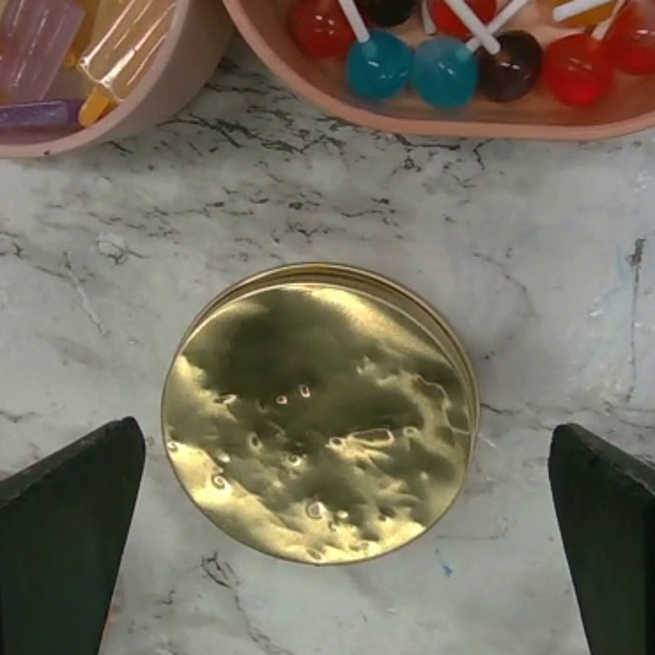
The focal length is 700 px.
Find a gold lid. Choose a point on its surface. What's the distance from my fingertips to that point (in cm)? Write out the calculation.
Where the fingertips would meet: at (342, 443), depth ≈ 14.9 cm
Gold lid: at (323, 399), depth ≈ 17.7 cm
Forward = object depth - fingertip depth = 17.7 - 14.9 = 2.8 cm
Right of the fingertips ≈ -0.6 cm
Down from the fingertips ≈ -0.7 cm
Total distance = sqrt(forward^2 + right^2 + down^2) = sqrt(2.8^2 + (-0.6)^2 + (-0.7)^2) = 2.9 cm
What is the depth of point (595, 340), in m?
0.18
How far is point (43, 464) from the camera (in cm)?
12.1
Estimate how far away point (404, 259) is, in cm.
17.6
